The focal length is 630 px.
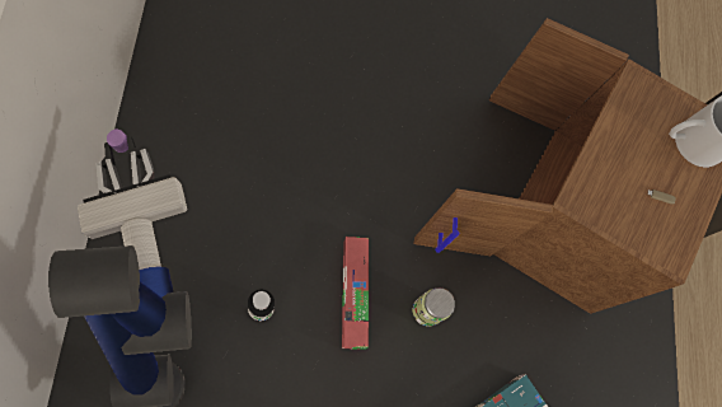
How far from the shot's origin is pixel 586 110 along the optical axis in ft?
4.27

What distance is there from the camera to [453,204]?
104.2 centimetres

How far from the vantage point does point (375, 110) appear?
1.36 meters

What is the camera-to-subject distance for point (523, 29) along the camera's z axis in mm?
1493

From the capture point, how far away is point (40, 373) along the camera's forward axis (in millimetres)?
1018

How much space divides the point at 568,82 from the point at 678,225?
0.36 m

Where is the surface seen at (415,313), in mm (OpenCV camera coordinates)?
(103, 212, 1213)

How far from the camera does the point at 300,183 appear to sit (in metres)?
1.28

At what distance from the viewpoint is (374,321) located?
1.22 meters

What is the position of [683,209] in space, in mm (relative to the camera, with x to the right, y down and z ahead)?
(533, 10, 1067)

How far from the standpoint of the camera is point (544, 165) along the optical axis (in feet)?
4.51

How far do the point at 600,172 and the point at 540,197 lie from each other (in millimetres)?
286

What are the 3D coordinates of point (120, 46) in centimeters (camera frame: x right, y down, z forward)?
(-47.0, -30.6, 122.2)

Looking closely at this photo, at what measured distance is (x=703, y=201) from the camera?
1.08m

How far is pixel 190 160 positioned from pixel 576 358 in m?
0.86
